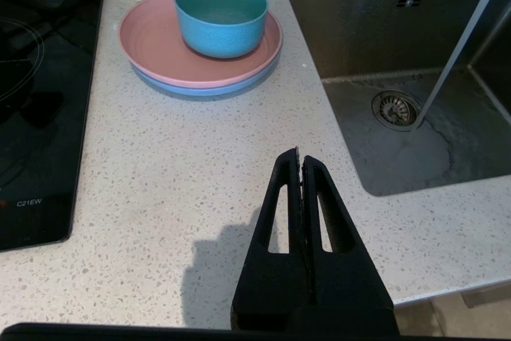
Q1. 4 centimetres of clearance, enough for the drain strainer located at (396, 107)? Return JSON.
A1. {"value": false}

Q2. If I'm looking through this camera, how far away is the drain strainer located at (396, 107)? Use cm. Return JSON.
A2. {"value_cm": 65.8}

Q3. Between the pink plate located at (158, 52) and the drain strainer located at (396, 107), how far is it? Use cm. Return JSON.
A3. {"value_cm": 49.8}

